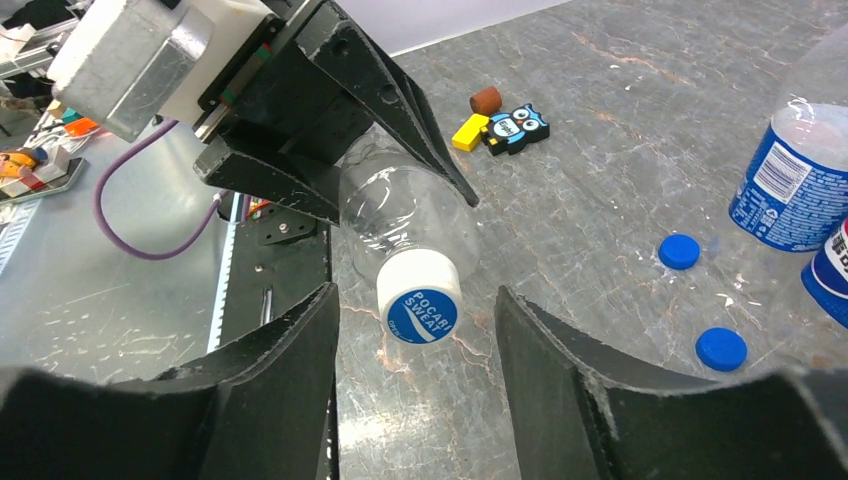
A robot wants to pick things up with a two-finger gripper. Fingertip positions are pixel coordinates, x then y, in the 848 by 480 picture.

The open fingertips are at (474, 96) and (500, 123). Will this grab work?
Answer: No

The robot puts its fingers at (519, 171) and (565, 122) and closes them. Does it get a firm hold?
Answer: No

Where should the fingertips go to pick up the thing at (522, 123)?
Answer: [[461, 118], [512, 100]]

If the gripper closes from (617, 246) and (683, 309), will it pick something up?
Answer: No

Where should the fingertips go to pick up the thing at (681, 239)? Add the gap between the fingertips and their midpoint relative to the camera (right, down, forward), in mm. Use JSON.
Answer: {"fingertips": [[646, 244], [710, 265]], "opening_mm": 51, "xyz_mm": [220, 11, 370]}

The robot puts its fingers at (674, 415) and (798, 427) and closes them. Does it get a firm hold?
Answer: No

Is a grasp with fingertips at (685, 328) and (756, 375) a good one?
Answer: Yes

